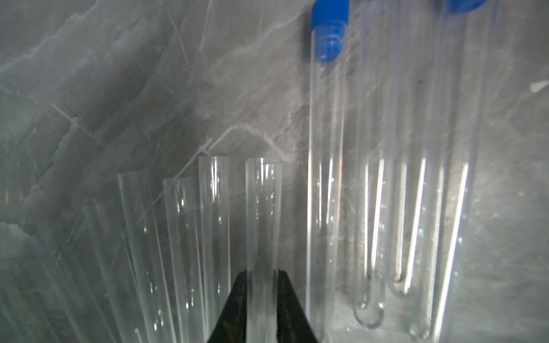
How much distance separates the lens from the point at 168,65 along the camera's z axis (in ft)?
0.358

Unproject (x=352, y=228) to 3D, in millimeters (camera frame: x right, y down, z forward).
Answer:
(42, 27, 97)

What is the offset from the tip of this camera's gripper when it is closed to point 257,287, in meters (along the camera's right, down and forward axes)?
(-0.007, 0.012, 0.015)

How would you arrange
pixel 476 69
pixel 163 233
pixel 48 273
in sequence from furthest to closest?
pixel 48 273 → pixel 163 233 → pixel 476 69

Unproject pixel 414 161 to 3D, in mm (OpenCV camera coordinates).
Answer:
(67, -4, 88)

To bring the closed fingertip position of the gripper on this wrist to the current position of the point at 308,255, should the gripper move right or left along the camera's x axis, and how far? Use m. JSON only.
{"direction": "right", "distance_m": 0.021}

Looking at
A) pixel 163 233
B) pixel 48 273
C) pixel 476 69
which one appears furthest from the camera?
pixel 48 273

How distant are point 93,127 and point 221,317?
135 millimetres

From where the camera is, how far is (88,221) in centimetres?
13.1

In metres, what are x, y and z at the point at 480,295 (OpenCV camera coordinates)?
(0.097, 0.053, 0.088)

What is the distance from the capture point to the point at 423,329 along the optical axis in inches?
3.70

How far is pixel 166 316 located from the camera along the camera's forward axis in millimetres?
125

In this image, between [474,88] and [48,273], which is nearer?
[474,88]

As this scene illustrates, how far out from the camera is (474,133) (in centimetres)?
8.3

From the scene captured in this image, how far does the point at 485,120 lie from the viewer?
81mm

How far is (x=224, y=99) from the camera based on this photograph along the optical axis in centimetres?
10.4

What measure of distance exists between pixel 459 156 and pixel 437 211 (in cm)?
2.5

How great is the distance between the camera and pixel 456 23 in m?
0.080

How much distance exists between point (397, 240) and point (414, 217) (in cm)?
1.3

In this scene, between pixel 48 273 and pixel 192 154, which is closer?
pixel 192 154

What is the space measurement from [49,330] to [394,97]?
28.1 cm

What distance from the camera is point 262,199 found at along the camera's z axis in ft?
0.344

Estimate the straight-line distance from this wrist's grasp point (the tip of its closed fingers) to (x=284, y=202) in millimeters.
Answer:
37

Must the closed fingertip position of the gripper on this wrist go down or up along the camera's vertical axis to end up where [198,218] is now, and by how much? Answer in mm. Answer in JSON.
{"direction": "up", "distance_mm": 24}

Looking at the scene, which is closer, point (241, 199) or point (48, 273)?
point (241, 199)

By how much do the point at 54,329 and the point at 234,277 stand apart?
0.528ft
